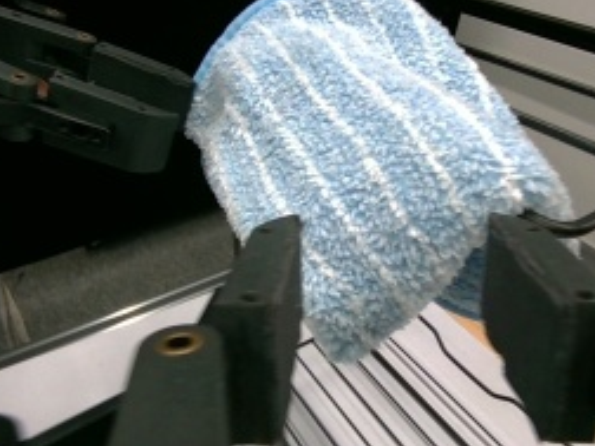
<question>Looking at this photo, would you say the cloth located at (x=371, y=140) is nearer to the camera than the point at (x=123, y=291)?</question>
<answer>Yes.</answer>
